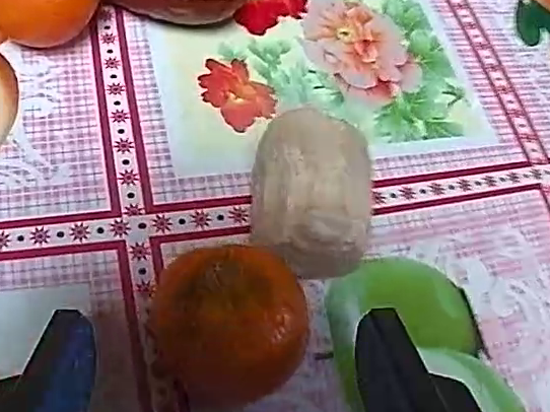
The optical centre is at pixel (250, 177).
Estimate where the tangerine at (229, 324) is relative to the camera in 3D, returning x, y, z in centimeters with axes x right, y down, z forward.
0.1, 3.0, 11.3
